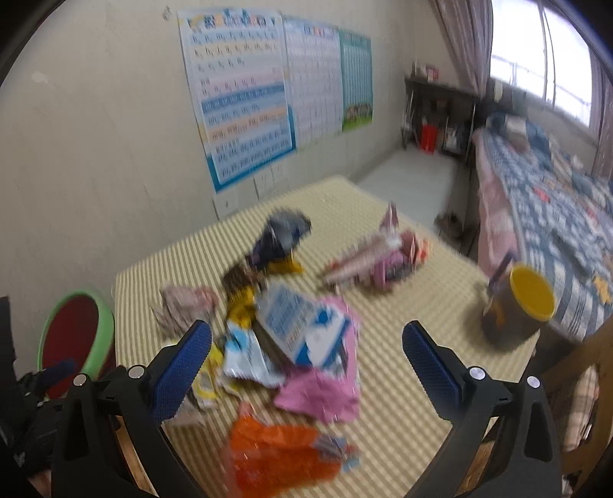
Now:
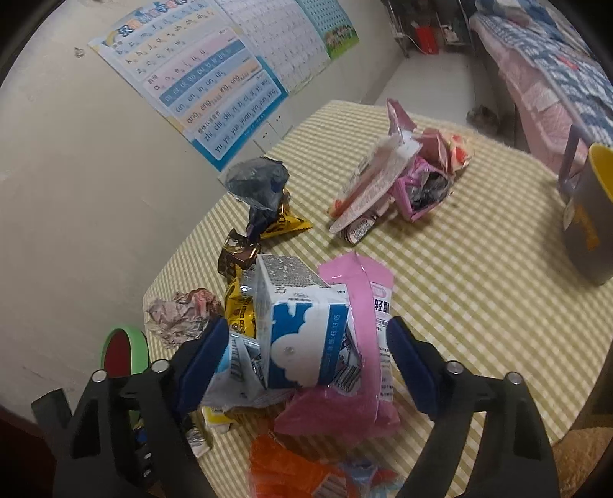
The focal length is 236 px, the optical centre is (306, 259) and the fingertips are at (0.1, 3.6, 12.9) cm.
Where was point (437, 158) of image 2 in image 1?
[409, 251]
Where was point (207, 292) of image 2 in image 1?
[213, 293]
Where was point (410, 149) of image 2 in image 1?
[394, 242]
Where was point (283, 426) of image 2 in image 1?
[281, 400]
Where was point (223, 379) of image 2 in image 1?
[240, 356]
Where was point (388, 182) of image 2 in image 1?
[374, 258]
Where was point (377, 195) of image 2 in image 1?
[364, 265]
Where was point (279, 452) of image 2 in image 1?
[265, 427]
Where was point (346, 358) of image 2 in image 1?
[337, 357]
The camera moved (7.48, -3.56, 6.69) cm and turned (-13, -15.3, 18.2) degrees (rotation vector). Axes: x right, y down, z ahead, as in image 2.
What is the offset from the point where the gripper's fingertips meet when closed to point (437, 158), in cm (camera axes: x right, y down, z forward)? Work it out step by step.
Match in image 1: (409, 251)
Lens distortion: too large to triangulate
Estimated depth ≈ 17.8 cm
Right of the camera ≈ 12.1 cm
Down from the camera ≈ -9.3 cm
Offset = (right, down, depth) − fingertips = (12.1, -9.3, 17.8) − (0.1, 3.6, 12.9) = (12.0, -12.9, 4.9) cm
Between the fingers? no
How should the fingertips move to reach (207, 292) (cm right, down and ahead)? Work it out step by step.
Match in image 1: (213, 293)
Lens distortion: small
Without the rotation = (213, 293) rotated by (13, 15.3, -18.2) degrees = (286, 255)
Shift in x = 286 − 207 = 79 px
Pixels from centre = 286 − 306 = -20 px
Depth = (focal length × move right − pixels from centre × move ahead) / shift = (236 × 7.48 − (-20) × 6.69) / 79 = (1765.28 − (-133.8)) / 79 = 1899.08 / 79 = 24.0 cm
Right of the camera ≈ -10.8 cm
Down from the camera ≈ 3.7 cm
Offset = (right, down, depth) − fingertips = (-10.8, 3.7, 24.0) − (0.1, 3.6, 12.9) = (-10.9, 0.1, 11.1) cm
Between the fingers? no
